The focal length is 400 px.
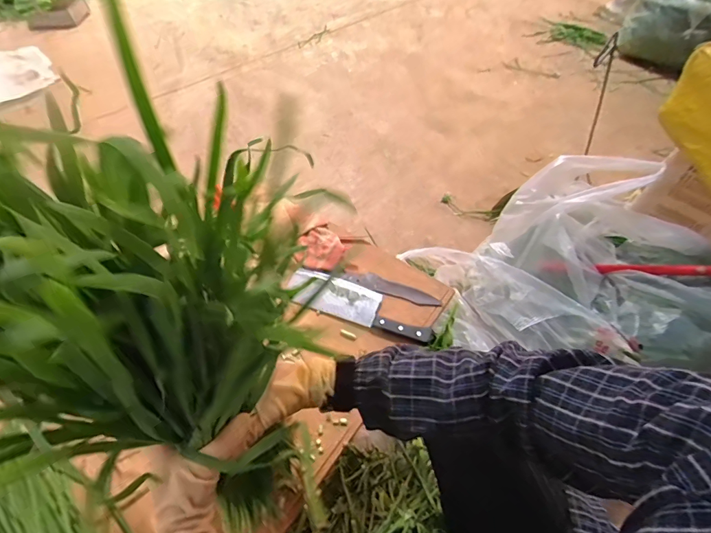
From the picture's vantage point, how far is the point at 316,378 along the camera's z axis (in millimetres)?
428

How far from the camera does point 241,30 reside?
2.144 metres

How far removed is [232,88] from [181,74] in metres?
0.285

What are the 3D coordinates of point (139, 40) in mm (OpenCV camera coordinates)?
(-1116, -1165, 2070)

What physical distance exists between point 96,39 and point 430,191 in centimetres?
203.5

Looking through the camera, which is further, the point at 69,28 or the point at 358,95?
the point at 69,28

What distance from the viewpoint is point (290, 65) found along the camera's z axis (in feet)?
6.329

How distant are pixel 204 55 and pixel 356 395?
83.23 inches

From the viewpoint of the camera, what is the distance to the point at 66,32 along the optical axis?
2.161 m

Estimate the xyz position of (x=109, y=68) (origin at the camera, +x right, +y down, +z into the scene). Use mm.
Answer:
(-1209, -974, 1971)

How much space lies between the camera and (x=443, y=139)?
5.195ft

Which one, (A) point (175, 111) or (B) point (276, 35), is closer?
(A) point (175, 111)

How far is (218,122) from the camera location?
20.7 centimetres

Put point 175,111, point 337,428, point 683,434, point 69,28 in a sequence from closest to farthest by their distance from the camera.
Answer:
point 683,434, point 337,428, point 175,111, point 69,28

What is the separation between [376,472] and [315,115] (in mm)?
1395

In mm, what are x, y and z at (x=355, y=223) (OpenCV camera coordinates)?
(0, -139, 1305)

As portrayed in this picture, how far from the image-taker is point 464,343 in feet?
2.992

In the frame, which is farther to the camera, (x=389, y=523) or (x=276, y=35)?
(x=276, y=35)

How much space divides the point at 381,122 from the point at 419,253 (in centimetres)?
71.1

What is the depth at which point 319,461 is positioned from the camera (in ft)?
1.809

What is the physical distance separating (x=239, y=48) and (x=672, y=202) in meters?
1.987

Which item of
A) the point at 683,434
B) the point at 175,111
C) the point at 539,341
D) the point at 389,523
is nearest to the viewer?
the point at 683,434

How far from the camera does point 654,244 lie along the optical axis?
0.955 meters
